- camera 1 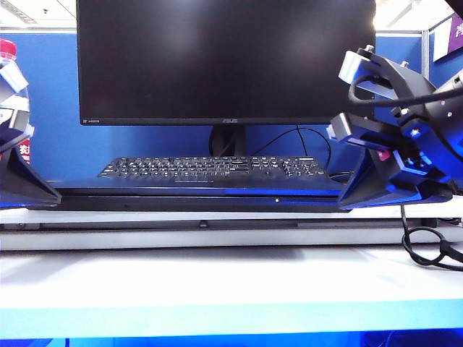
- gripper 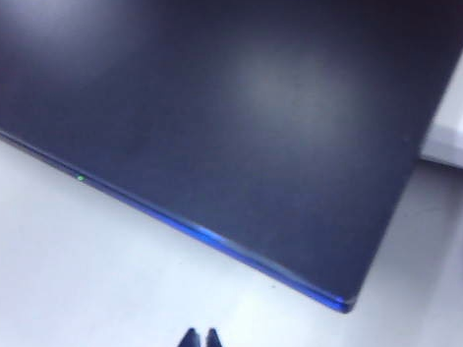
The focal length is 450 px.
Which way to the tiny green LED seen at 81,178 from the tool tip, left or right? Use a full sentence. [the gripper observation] The lateral correction needed for the tiny green LED seen at 81,178 is to the left.
